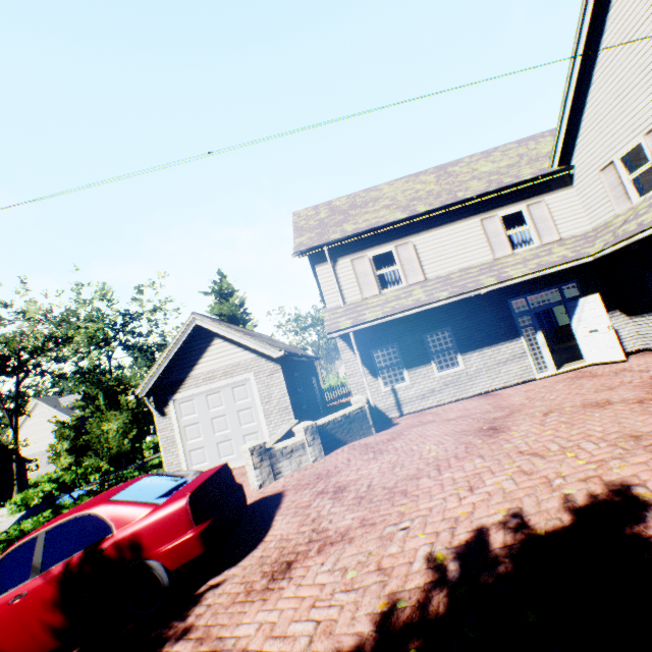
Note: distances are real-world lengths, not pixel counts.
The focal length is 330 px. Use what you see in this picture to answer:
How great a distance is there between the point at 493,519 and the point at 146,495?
4.43 meters

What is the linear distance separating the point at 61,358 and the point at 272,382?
83.9ft

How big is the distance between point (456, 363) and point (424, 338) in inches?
61.7

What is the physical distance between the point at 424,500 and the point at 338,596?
5.80ft

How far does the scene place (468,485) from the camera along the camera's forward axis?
14.2 feet

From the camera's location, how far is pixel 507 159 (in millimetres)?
15047

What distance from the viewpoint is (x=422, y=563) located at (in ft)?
10.0

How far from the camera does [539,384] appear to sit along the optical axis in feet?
34.5

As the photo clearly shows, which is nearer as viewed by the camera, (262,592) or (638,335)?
(262,592)

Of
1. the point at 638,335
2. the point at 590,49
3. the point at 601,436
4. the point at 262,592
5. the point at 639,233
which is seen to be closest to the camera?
the point at 262,592

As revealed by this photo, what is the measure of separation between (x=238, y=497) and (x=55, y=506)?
11.0 meters

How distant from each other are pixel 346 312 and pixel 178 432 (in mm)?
7876

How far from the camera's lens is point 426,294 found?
1131 centimetres

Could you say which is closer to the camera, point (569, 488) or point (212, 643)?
point (212, 643)

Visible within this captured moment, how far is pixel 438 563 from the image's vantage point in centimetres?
299

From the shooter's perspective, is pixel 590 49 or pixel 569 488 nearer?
pixel 569 488

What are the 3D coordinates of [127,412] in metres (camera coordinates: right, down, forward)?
(-11.29, 4.91, 18.58)

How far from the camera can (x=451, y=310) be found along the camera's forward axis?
1200 cm

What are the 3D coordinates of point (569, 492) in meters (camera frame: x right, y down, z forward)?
(2.62, 1.79, 3.50)

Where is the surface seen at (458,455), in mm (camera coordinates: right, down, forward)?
(2227, 2176, 5461)

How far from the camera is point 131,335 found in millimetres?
43156

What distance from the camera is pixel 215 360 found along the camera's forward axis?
41.5 feet

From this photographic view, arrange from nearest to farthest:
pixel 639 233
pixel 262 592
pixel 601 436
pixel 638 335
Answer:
pixel 262 592 < pixel 601 436 < pixel 639 233 < pixel 638 335
